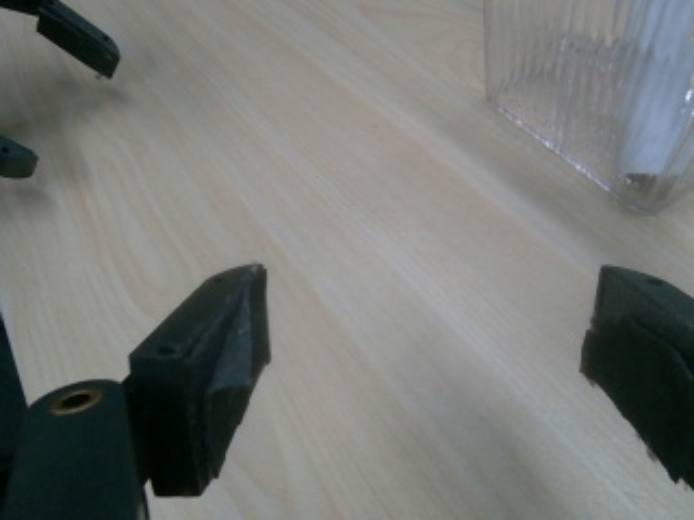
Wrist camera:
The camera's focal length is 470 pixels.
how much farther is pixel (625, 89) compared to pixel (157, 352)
About 3.1in
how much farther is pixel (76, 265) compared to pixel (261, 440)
About 2.3in
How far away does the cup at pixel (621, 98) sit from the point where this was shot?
About 6.0in
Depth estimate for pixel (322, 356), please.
About 6.9in
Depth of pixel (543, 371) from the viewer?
About 6.1in
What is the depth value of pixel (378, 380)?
About 6.5in
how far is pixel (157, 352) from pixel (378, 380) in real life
About 4.2in
